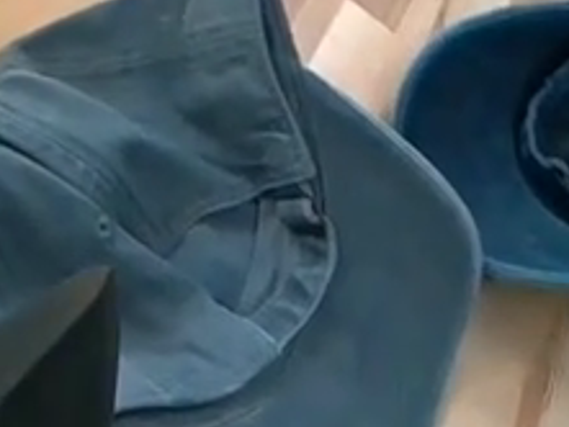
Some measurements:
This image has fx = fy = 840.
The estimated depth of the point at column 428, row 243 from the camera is 362 millimeters.
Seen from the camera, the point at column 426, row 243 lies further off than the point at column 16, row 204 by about 75 millimeters.
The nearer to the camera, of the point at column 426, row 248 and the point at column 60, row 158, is the point at column 60, row 158.
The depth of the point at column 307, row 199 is 338 millimeters.
